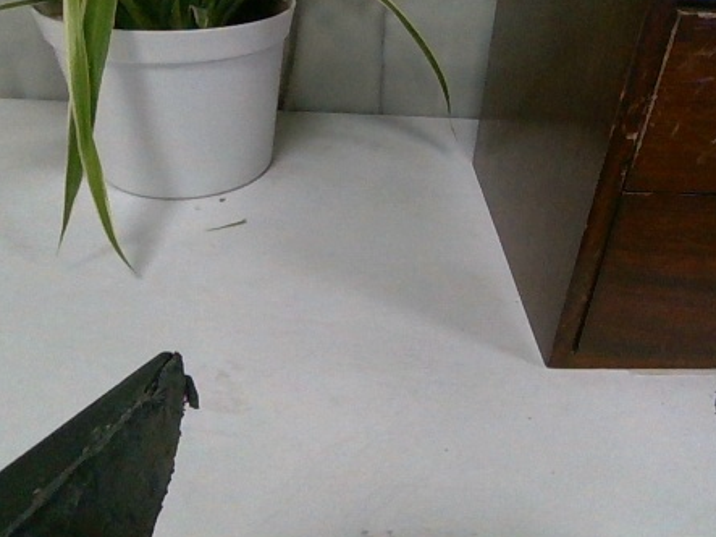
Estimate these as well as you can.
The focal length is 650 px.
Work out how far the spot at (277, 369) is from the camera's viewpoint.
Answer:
The distance from the camera to the spot at (277, 369) is 34.8 cm.
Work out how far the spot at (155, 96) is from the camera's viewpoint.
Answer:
The distance from the camera to the spot at (155, 96) is 43.0 cm.
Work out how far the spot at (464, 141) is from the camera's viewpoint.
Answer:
The distance from the camera to the spot at (464, 141) is 60.6 cm.
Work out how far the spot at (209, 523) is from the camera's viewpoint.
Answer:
The distance from the camera to the spot at (209, 523) is 27.2 cm.
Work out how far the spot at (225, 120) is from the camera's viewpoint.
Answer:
The distance from the camera to the spot at (225, 120) is 46.5 cm.
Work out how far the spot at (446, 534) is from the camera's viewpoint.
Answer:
The distance from the camera to the spot at (446, 534) is 26.9 cm.
